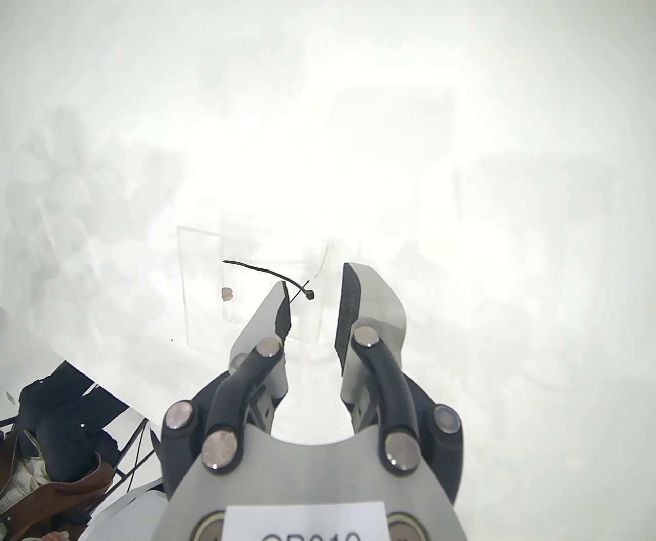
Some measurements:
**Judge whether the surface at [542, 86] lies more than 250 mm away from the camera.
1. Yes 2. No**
2. No

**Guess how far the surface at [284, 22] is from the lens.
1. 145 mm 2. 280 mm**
1. 145 mm

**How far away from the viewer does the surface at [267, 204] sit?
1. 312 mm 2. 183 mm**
2. 183 mm

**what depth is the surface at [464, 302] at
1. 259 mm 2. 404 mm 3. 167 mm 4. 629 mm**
3. 167 mm

